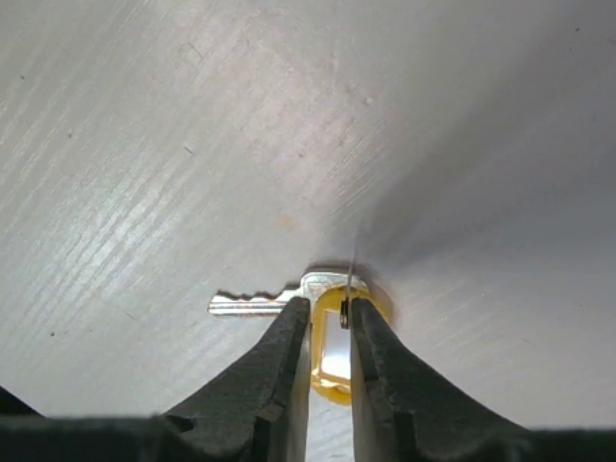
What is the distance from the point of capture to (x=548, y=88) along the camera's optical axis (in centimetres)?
11.8

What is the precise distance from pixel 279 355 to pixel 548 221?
74mm

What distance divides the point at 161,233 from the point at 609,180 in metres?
0.12

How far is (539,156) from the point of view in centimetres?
12.6

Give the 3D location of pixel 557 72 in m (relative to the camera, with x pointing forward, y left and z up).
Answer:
(0.116, -0.051, 0.032)

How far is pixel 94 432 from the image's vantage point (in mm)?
34

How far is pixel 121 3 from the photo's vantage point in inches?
5.32

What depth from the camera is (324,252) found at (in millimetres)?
159

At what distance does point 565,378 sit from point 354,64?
0.10m

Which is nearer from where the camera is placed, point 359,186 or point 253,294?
point 359,186

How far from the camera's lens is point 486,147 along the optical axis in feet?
0.42

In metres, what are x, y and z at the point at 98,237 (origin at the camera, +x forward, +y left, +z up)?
(0.180, 0.064, -0.002)

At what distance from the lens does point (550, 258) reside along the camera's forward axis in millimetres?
140

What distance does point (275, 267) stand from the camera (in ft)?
0.55

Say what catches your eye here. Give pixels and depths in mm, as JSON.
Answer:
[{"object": "blade", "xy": [247, 305], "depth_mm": 178}]

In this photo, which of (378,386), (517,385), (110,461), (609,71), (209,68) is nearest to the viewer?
(110,461)

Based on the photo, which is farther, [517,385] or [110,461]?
[517,385]

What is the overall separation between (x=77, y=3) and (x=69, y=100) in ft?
0.09
